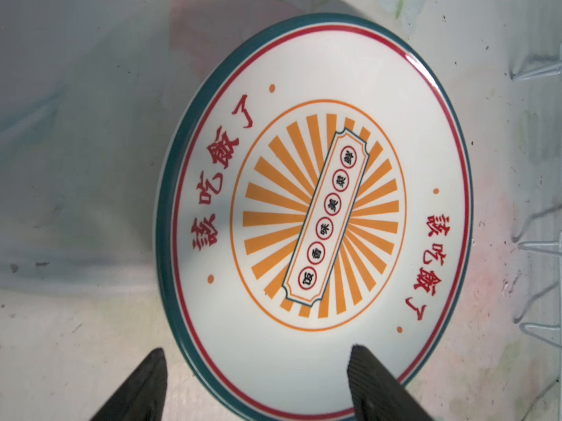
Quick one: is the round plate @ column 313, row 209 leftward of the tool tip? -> no
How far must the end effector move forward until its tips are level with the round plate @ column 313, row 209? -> 7.6 cm along the approach axis.
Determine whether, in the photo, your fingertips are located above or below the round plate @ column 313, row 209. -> In the photo, the fingertips are below the round plate @ column 313, row 209.
